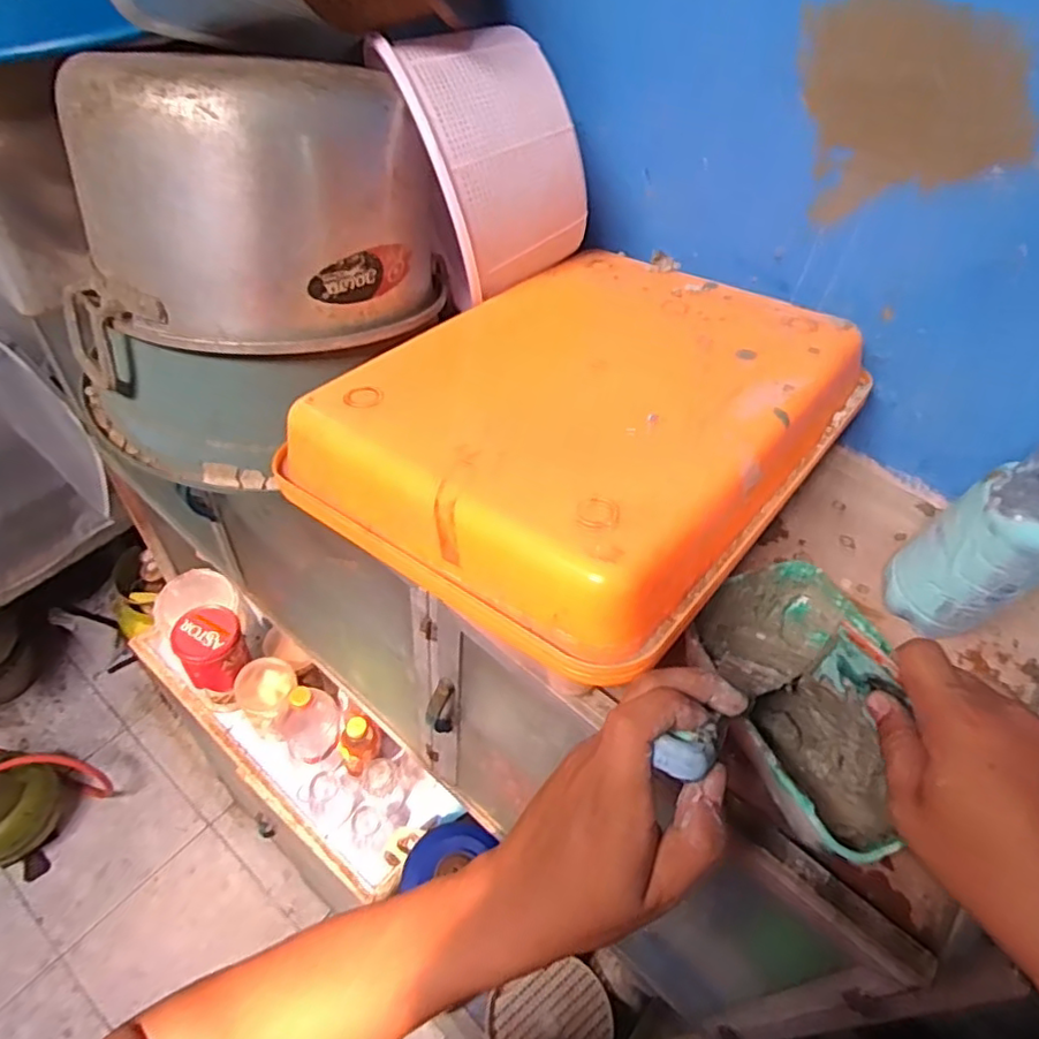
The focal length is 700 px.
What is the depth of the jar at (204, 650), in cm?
110.0
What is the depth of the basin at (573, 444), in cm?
44.0
